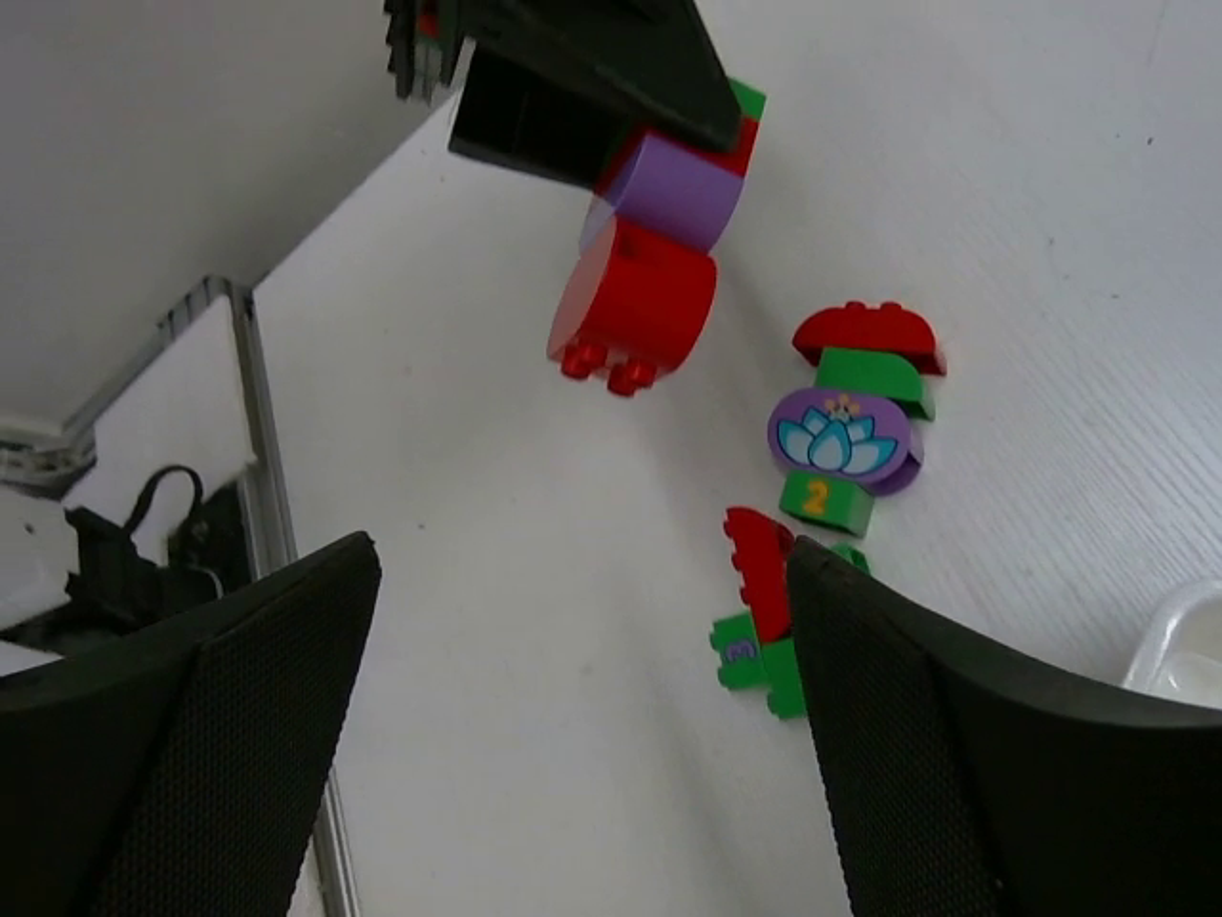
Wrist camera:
- Edge to edge, how wide is the green brick near column 837, row 505?
Options: 4.5 centimetres | 2.1 centimetres
- 2.1 centimetres
- The length of the green brick near column 837, row 505 is what?
Options: 8.0 centimetres | 3.9 centimetres
- 3.9 centimetres
